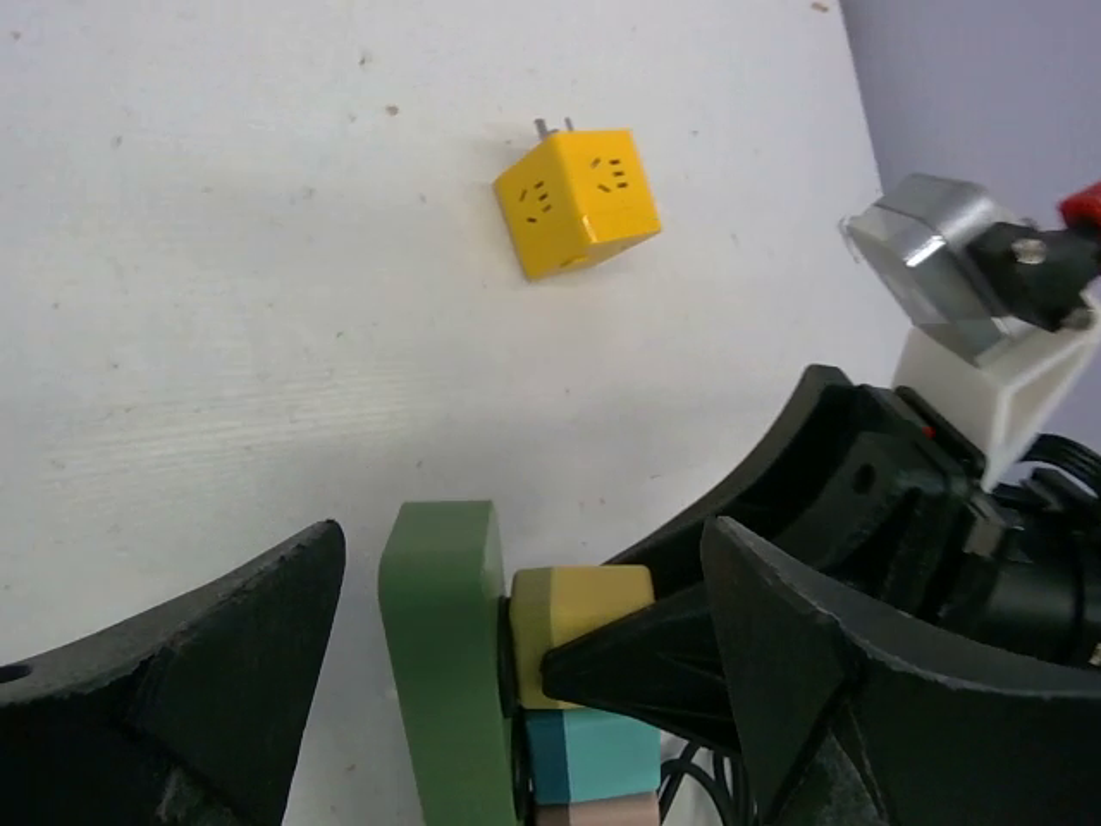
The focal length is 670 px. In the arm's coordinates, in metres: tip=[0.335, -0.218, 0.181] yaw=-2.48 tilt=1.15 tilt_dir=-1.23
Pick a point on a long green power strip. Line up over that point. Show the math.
Long green power strip: pixel (441, 575)
Going straight down, the gripper lands at: (433, 535)
Gap right in the picture ~ -0.001 m
Gap up in the picture ~ -0.011 m
Picture right, in the arm's axes = (cos(yaw), sin(yaw)) = (cos(-2.48), sin(-2.48)) = (-0.789, -0.614)
Picture up, in the arm's axes = (-sin(yaw), cos(yaw)) = (0.614, -0.789)
Move = gap right * picture right + gap up * picture up = -0.001 * (-0.789, -0.614) + (-0.011) * (0.614, -0.789) = (-0.006, 0.009) m
Goal = tip + move = (0.335, -0.218) + (-0.006, 0.009) = (0.329, -0.209) m
Distance to move = sqrt((-0.006)**2 + 0.009**2) = 0.011 m
Lined up already (within 0.02 m)? 0.011 < 0.02, so yes
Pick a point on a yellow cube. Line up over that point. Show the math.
Yellow cube: pixel (575, 198)
Going straight down, the gripper lands at: (433, 535)
Gap right in the picture ~ 0.102 m
Gap up in the picture ~ 0.168 m
Picture right, in the arm's axes = (cos(yaw), sin(yaw)) = (cos(-2.48), sin(-2.48)) = (-0.789, -0.614)
Picture up, in the arm's axes = (-sin(yaw), cos(yaw)) = (0.614, -0.789)
Move = gap right * picture right + gap up * picture up = 0.102 * (-0.789, -0.614) + 0.168 * (0.614, -0.789) = (0.023, -0.195) m
Goal = tip + move = (0.335, -0.218) + (0.023, -0.195) = (0.358, -0.413) m
Distance to move = sqrt(0.023**2 + (-0.195)**2) = 0.196 m
Lined up already (within 0.02 m)? 0.196 >= 0.02, so no
